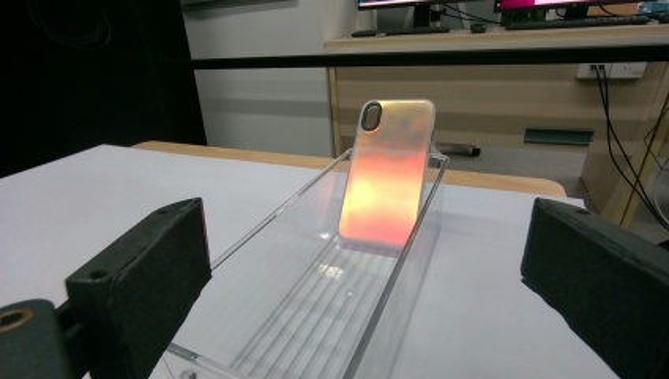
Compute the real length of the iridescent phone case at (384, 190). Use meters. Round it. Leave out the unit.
0.14
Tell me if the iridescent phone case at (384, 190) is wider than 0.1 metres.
no
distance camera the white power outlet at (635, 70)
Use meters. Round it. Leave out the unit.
1.07
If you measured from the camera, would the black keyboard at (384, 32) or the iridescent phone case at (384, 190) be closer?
iridescent phone case
